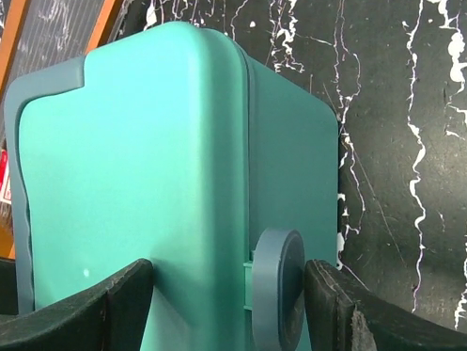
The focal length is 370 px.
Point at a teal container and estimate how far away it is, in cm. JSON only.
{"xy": [161, 148], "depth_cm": 14.4}
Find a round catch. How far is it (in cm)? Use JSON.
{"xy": [278, 261], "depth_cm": 12.7}
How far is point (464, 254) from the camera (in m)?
0.223
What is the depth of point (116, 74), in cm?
15.4
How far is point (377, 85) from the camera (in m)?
0.244
